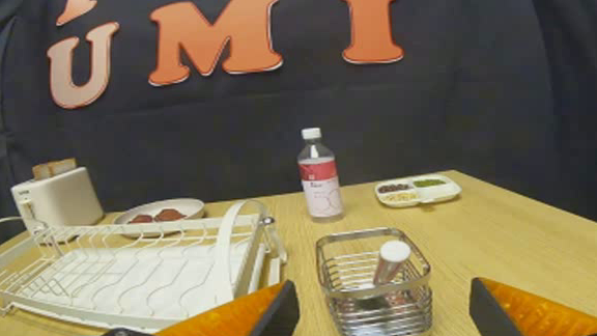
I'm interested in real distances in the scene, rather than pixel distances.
Measure the straight-line distance from the spot at [324, 304] to the spot at [523, 115]. Roughly is fine.
83 centimeters
what is distance of the spot at [307, 86] to the camera
Roughly is fine.
82 centimeters
What's the as-the-crow-flies distance from the spot at [242, 150] to the spot at [460, 196]? Roughly is fine.
53 centimeters
Report the depth value at the spot at [219, 157]. Roughly is fine.
85 centimeters
